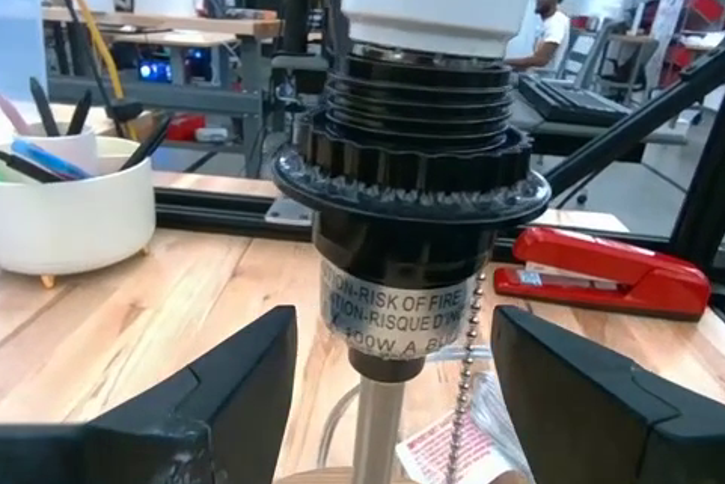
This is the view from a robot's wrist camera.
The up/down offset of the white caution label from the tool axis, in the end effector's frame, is 0.7 centimetres up.
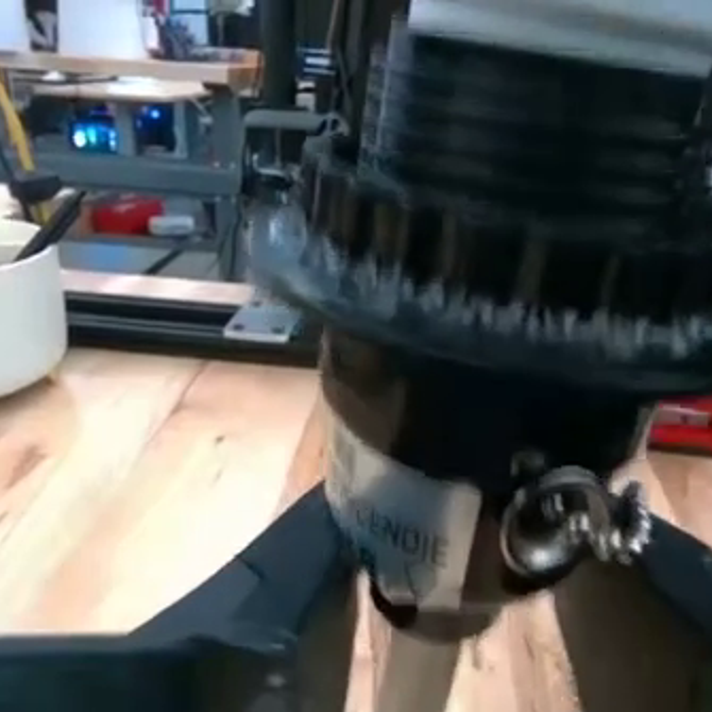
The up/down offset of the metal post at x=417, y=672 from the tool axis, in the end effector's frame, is 1.3 centimetres down.
